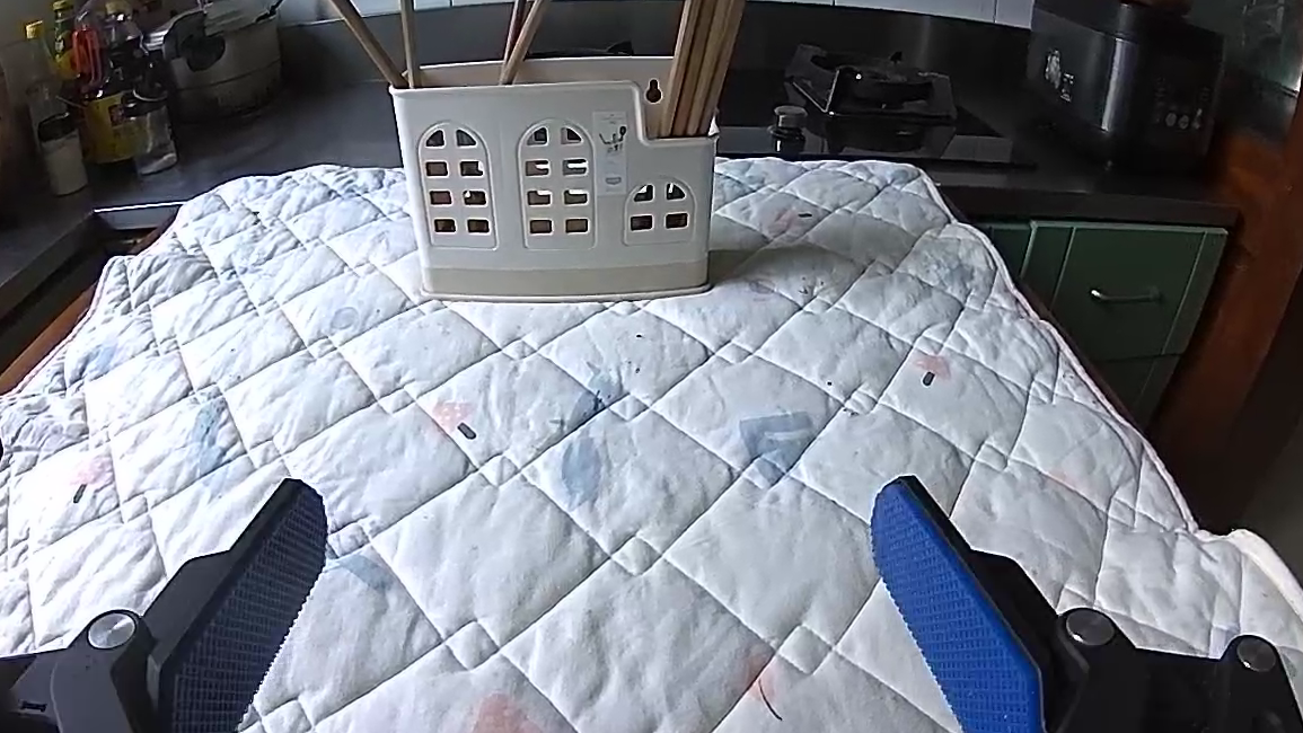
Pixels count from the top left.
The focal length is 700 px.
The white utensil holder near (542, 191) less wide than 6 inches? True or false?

False.

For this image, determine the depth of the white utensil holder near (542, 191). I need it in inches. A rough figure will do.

16

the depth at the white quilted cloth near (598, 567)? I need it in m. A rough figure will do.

0.27

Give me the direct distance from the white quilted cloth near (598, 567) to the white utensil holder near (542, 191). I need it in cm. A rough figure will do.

23

